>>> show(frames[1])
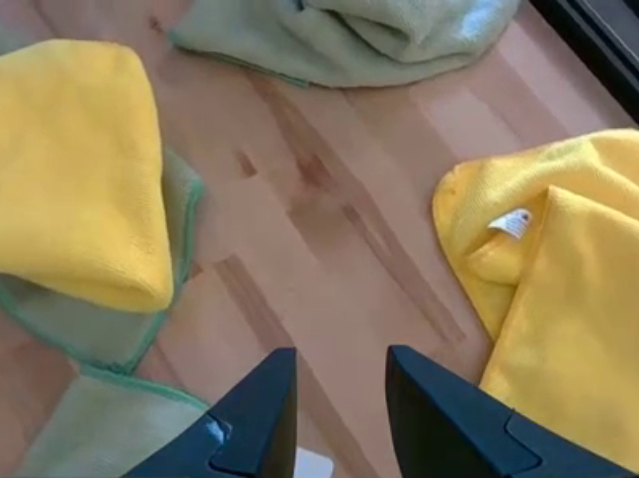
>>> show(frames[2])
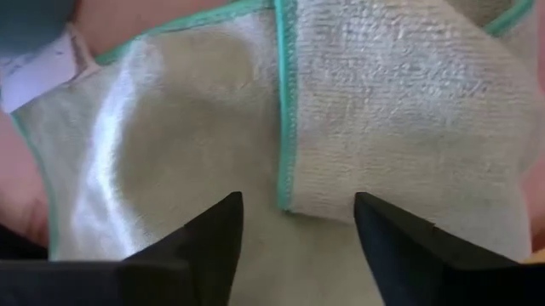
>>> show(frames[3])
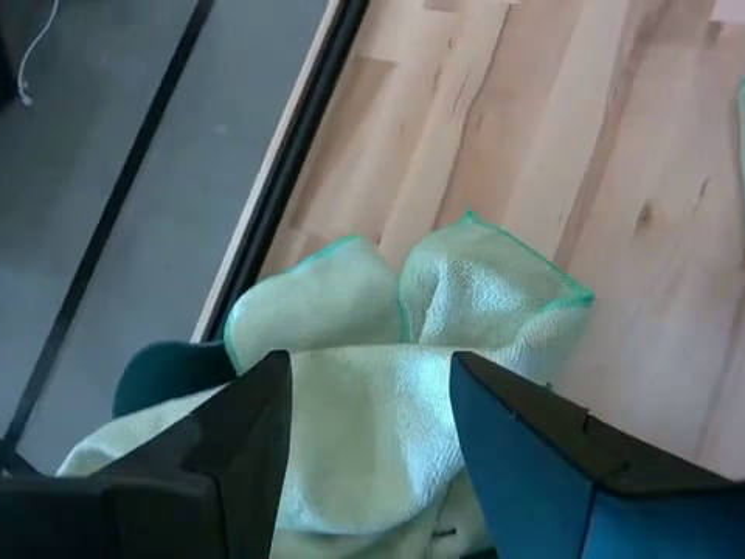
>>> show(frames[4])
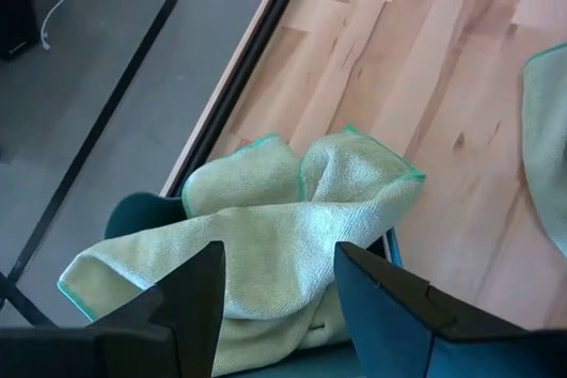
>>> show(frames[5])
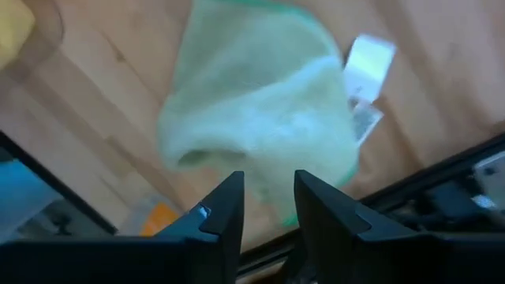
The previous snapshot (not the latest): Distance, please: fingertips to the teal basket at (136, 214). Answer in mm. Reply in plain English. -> approx 288 mm
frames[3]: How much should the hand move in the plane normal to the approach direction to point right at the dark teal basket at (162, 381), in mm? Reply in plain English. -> Shift 127 mm to the left and 129 mm down.
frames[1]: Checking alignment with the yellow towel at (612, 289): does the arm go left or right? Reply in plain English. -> Right.
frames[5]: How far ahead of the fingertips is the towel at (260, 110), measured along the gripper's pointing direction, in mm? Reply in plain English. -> Roughly 69 mm.
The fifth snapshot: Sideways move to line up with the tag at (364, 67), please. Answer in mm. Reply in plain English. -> Something like 88 mm to the right.
